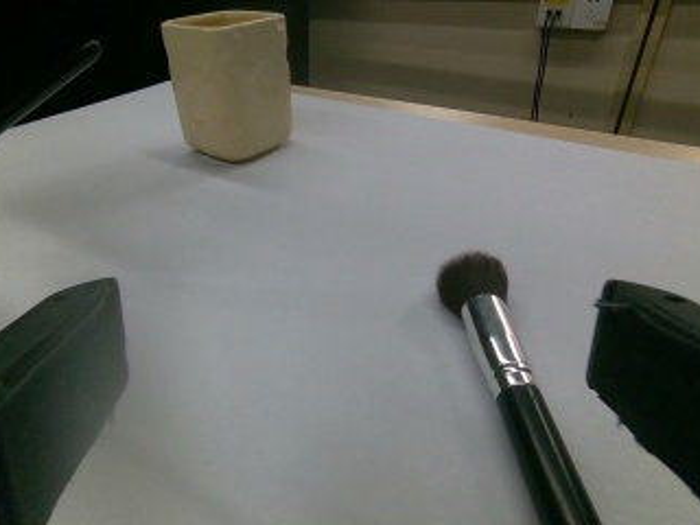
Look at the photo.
Input: Work out whether the cup at [230, 84] or the brush at [504, 362] is the more distant one.
Output: the cup
Input: How far does the spot at pixel [3, 204] lie from the point of view of this shot, in centimetres?
Output: about 35.1 cm
Input: By what amount is the spot at pixel [582, 169] deeper than the spot at pixel [320, 322], in centimetres?
Output: about 14.2 cm
Input: Based on this photo, what's the distance between the cup at [230, 84] and the spot at pixel [193, 333], in centimetres?
Output: about 22.1 cm
Input: how far away is the spot at pixel [346, 47] from the camera in this shot
In centimetres, please.
Output: about 162.7 cm
